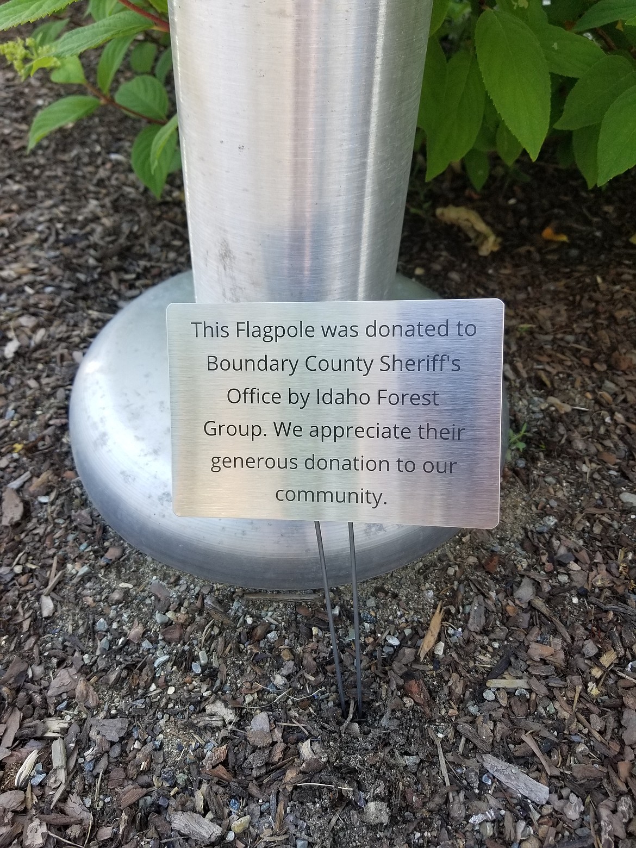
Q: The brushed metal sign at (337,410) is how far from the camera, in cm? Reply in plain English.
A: Looks like 45.9 cm.
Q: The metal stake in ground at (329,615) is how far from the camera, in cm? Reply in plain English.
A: Looks like 51.2 cm.
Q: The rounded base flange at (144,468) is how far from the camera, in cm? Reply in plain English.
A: Looks like 61.5 cm.
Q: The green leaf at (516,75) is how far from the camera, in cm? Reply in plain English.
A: Looks like 52.9 cm.
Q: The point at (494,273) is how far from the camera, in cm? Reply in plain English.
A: Looks like 82.3 cm.
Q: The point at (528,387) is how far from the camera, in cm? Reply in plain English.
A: Looks like 72.3 cm.
